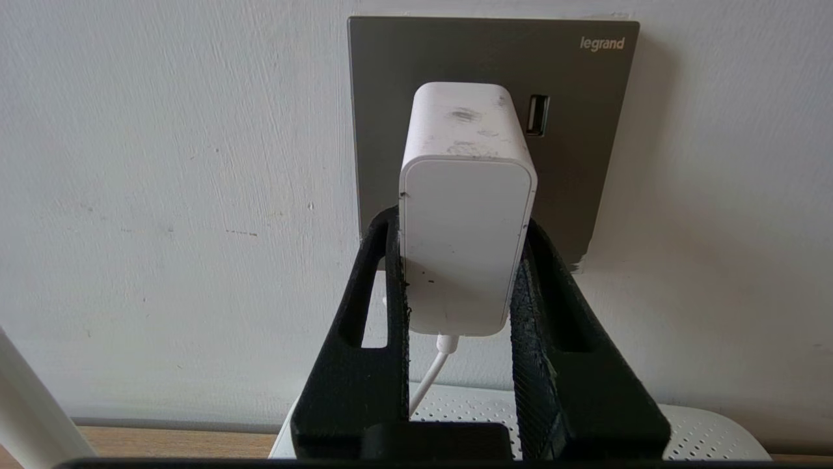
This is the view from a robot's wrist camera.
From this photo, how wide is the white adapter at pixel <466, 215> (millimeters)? ~31 mm
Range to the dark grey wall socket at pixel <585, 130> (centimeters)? ~14.1 cm
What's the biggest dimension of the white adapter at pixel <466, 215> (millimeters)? ~74 mm
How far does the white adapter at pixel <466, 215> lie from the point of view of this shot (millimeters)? ~100 mm
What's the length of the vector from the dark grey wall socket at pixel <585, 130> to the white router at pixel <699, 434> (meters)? ~0.144 m
